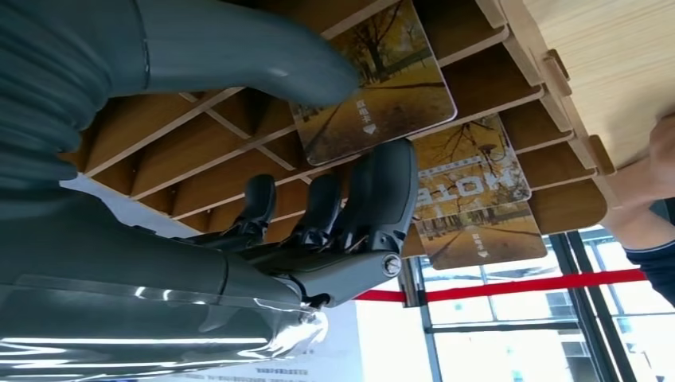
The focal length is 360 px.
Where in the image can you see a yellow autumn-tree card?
(469, 171)

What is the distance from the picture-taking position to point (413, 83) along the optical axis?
112 millimetres

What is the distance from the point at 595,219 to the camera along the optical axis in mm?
156

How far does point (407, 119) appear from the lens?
0.376 feet

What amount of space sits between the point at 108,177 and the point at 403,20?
0.20 m

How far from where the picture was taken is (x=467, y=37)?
0.10m

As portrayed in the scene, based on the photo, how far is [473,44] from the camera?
0.337 feet

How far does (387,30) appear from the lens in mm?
115

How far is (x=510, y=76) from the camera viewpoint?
11.8 cm

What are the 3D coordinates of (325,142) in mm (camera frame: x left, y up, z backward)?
(4, 18, -134)

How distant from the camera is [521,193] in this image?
13.1 centimetres

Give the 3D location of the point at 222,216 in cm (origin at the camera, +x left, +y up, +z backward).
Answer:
(8.3, -1.9, -25.6)

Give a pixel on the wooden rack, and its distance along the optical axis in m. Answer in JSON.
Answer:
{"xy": [509, 76], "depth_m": 0.118}
